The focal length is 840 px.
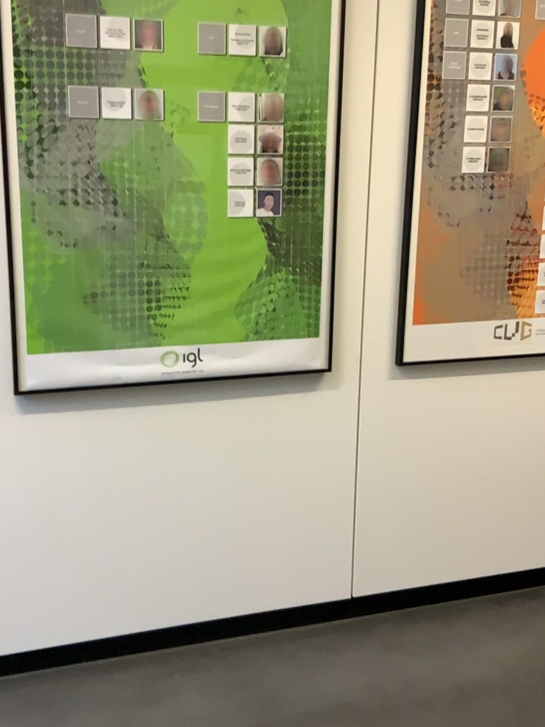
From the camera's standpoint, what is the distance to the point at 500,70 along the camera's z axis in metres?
2.45

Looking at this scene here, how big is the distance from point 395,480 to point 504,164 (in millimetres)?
1034

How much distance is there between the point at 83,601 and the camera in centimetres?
243

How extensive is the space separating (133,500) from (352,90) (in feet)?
4.34

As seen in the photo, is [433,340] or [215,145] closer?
[215,145]

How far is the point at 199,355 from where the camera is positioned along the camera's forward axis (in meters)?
2.34

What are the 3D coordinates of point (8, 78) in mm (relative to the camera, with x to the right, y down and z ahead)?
(-646, -697, 1992)

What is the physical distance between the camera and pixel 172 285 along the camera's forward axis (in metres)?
2.26

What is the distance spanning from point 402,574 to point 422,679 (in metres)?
0.43

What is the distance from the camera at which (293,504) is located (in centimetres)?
259

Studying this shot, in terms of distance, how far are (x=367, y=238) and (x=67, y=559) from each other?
127 centimetres

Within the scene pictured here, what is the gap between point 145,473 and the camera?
2396 millimetres

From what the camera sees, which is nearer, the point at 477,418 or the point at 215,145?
the point at 215,145

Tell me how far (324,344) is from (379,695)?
3.24ft

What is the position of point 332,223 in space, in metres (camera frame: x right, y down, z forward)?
(0.17, -0.40, 2.39)

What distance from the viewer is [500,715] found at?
2.30 meters

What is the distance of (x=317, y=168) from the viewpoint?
7.62ft

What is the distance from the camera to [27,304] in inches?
84.3

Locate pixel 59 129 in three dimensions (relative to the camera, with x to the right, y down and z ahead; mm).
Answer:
(-536, -589, 2060)

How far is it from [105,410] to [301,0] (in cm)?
123
